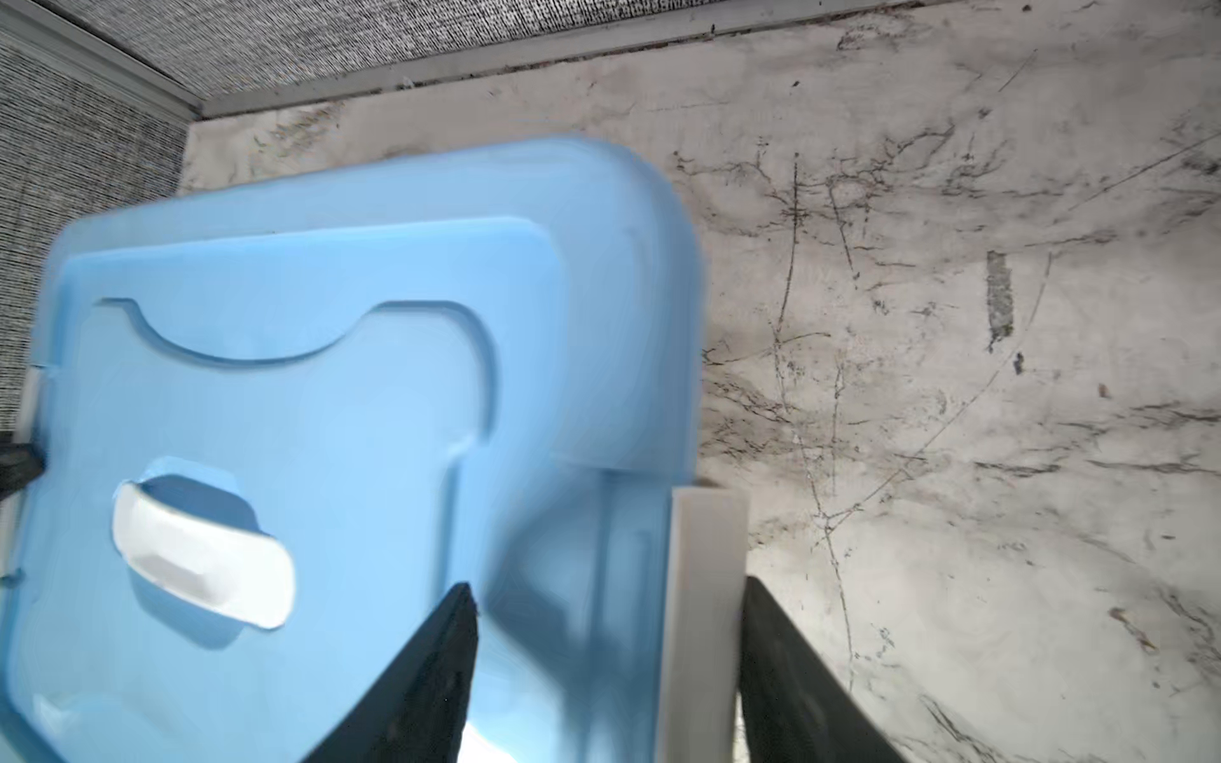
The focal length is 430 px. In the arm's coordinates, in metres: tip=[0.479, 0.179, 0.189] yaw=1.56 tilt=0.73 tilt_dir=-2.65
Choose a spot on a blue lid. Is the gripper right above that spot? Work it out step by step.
Blue lid: at (379, 361)
Where the gripper would land: (588, 609)
Error right in the picture: about -0.060 m
Error up in the picture: about 0.054 m
Picture right, in the arm's axes = (cos(yaw), sin(yaw)) = (cos(1.56), sin(1.56)) = (0.011, 1.000)
Picture up, in the arm's axes = (-sin(yaw), cos(yaw)) = (-1.000, 0.011)
Move = error right * picture right + error up * picture up = -0.060 * (0.011, 1.000) + 0.054 * (-1.000, 0.011) = (-0.055, -0.059) m
New position = tip + move = (0.479, 0.179) + (-0.055, -0.059) = (0.424, 0.120) m
Distance to move = sqrt((-0.055)^2 + (-0.059)^2) = 0.081 m
Lined up (within 0.02 m)? 0.081 >= 0.02, so no
